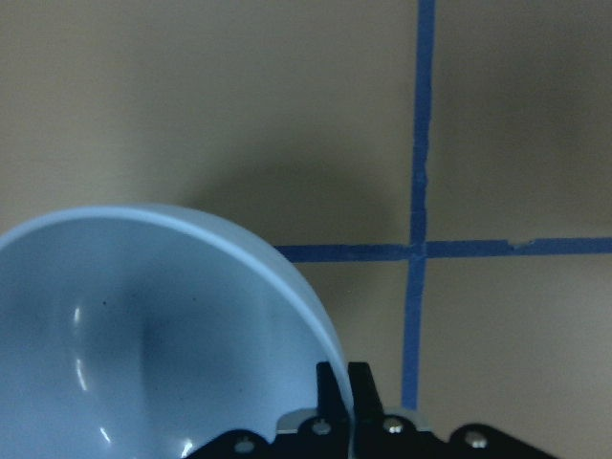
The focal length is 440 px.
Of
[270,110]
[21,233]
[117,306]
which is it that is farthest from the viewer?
[270,110]

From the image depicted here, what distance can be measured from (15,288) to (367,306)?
175mm

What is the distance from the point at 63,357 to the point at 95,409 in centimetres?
2.7

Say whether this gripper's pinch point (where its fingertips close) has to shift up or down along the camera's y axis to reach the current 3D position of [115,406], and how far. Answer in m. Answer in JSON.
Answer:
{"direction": "down", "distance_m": 0.020}

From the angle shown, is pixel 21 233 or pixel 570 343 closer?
pixel 21 233

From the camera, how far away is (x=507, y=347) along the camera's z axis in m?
0.270

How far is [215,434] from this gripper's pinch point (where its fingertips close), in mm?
76

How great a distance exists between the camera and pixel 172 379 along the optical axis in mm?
203

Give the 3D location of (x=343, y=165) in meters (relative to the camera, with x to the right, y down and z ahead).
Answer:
(0.020, -0.037, 0.253)

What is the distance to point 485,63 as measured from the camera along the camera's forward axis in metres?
0.253

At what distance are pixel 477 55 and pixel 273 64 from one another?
0.381ft

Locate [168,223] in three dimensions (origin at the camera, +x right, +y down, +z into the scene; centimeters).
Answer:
(-5.6, -0.3, 17.8)

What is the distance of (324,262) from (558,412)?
17.7cm

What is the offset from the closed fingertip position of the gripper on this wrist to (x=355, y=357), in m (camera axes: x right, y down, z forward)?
(0.015, 0.017, 0.103)

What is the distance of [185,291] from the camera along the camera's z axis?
200 mm

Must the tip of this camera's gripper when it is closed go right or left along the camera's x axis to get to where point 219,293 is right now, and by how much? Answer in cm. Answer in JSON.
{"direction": "left", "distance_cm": 5.3}

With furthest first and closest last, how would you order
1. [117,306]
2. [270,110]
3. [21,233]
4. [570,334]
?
[570,334] > [270,110] > [117,306] > [21,233]

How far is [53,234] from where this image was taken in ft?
0.538

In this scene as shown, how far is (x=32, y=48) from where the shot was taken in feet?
0.776

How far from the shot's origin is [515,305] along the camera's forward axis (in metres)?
0.268

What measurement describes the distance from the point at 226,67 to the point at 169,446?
19.2 cm

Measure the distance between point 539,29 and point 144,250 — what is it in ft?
0.806

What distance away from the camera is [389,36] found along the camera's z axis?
24.8 centimetres

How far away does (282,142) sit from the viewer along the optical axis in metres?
0.249

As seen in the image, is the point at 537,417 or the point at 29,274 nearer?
the point at 29,274

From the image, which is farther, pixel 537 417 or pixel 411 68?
pixel 537 417

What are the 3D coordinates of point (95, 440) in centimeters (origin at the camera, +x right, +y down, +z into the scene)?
(-9.1, 9.0, 18.9)
